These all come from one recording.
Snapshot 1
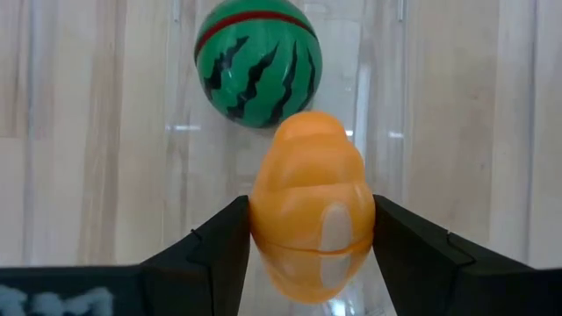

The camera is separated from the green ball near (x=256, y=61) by twelve centimetres.
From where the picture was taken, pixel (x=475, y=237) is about seventeen centimetres away.
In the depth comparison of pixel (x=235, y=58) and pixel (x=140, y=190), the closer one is pixel (x=235, y=58).
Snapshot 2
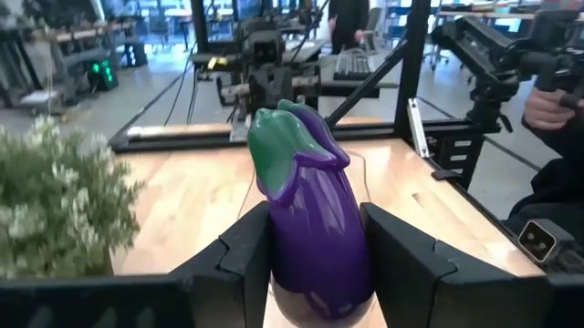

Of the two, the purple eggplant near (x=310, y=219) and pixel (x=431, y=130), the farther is pixel (x=431, y=130).
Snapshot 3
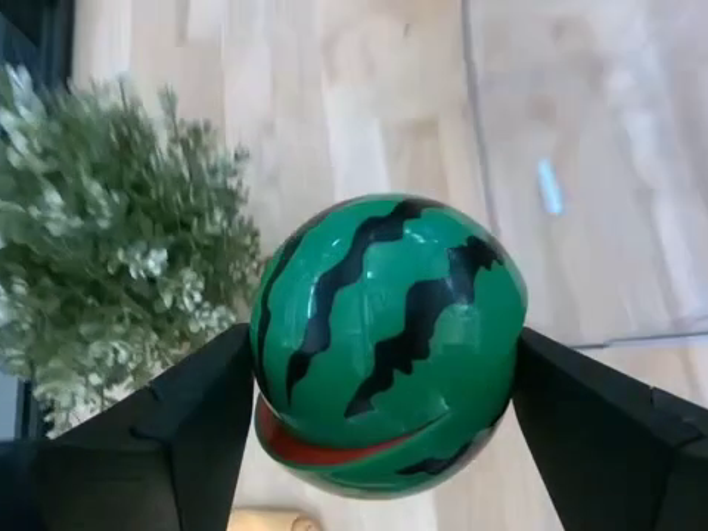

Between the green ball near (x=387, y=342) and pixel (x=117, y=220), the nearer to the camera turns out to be the green ball near (x=387, y=342).
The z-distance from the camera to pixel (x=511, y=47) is forty-two centimetres.
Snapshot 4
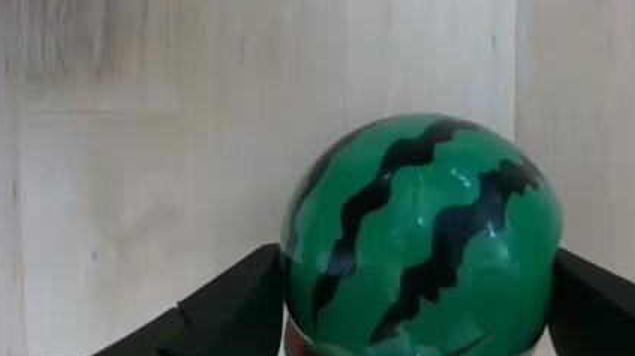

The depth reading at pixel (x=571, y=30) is thirteen centimetres.
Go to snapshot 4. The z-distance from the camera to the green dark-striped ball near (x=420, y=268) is eight centimetres.
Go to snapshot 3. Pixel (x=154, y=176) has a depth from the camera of twenty-three centimetres.
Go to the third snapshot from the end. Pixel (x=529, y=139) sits two hundred ninety centimetres from the camera.
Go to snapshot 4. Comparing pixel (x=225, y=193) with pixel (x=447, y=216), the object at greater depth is pixel (x=225, y=193).
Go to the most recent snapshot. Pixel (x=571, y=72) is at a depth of thirteen centimetres.
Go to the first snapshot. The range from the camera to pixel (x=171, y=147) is eighteen centimetres.
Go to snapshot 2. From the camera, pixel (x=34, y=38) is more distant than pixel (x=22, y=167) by three hundred twenty-two centimetres.
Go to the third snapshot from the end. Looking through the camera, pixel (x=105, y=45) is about four hundred thirty-three centimetres away.
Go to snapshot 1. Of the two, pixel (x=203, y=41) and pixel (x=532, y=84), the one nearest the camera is pixel (x=203, y=41).
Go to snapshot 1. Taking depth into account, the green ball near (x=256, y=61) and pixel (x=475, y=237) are sixteen centimetres apart.
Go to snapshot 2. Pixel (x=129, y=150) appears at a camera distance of seventy-one centimetres.
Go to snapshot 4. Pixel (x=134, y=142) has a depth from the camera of fourteen centimetres.
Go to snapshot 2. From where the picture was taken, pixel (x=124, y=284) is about three centimetres away.
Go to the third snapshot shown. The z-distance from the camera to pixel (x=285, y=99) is forty-four centimetres.
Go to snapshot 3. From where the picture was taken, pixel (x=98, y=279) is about twenty-two centimetres away.
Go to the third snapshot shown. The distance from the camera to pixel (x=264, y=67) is forty-five centimetres.
